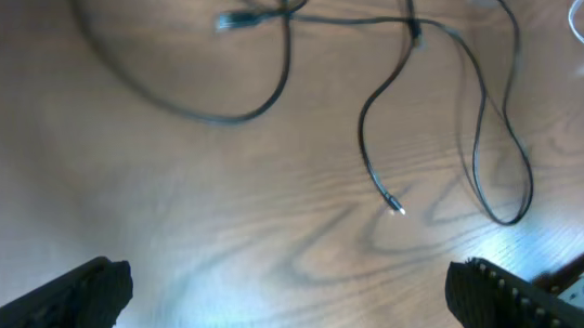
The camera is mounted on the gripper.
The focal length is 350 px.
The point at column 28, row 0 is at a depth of 10 inches.
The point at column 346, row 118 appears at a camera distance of 15 inches.
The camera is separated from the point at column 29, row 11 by 10 inches.
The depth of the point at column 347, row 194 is 14 inches.
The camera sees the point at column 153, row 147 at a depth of 11 inches.
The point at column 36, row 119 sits 10 inches from the camera.
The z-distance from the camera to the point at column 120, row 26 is 11 inches.
